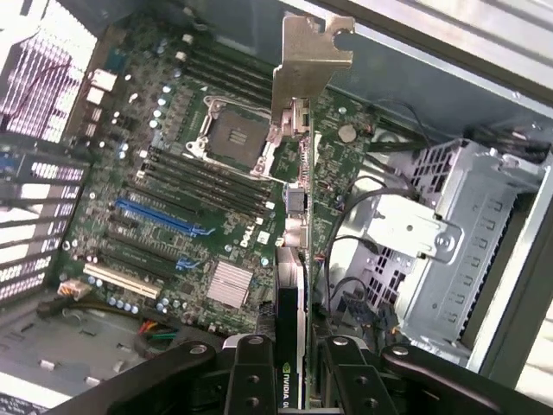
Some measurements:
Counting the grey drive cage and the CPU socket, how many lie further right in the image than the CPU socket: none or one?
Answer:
one
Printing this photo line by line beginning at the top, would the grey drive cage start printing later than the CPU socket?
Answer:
yes
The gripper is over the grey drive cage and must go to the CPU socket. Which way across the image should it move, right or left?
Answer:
left
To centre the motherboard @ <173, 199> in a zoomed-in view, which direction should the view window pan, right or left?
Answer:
left
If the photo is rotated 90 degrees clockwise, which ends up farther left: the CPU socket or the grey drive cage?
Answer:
the grey drive cage
